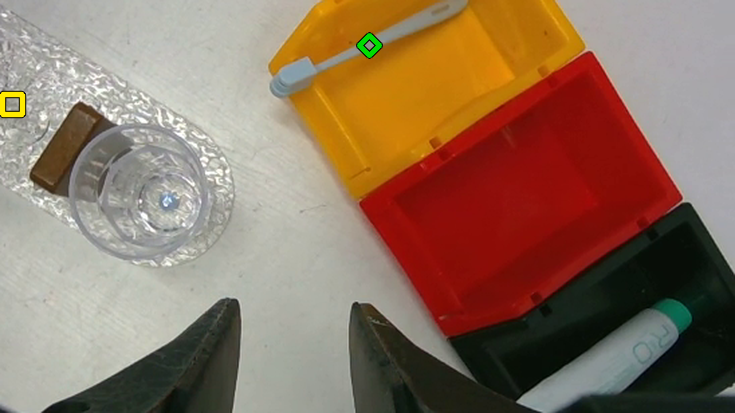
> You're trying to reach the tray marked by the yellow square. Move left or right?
Left
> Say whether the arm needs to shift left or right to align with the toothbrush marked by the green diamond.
Right
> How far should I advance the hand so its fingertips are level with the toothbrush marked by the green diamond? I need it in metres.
~0.278m
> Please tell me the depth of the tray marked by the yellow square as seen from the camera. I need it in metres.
~0.405m
